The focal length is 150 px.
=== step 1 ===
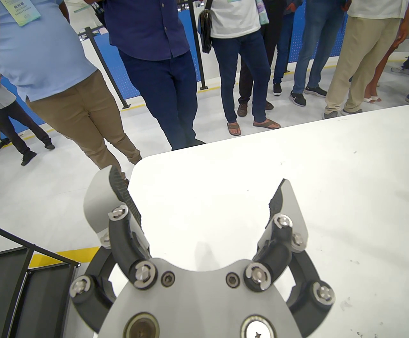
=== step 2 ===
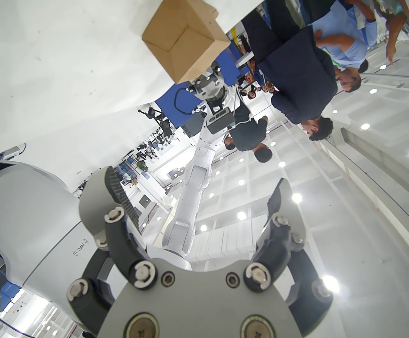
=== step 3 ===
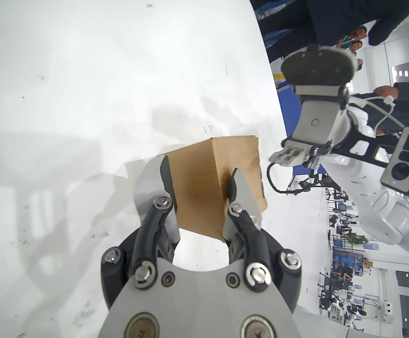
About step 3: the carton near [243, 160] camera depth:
144mm
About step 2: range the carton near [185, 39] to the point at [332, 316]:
5388mm
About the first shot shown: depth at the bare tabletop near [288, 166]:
352mm
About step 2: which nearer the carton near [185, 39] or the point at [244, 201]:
the carton near [185, 39]
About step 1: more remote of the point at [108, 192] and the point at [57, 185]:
the point at [57, 185]
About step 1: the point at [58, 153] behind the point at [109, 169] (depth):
1974mm
